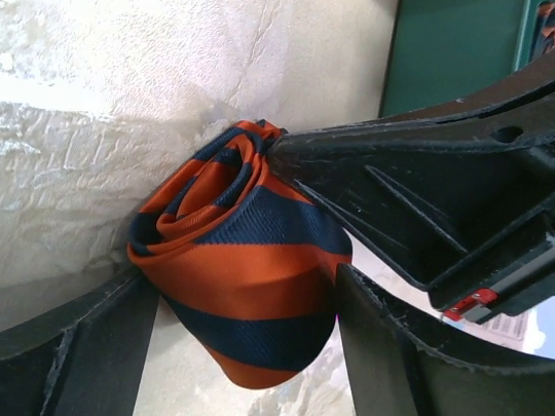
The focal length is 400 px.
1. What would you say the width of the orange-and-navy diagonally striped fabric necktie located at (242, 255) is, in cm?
8.3 centimeters
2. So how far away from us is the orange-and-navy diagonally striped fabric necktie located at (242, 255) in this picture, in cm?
12.7 centimeters
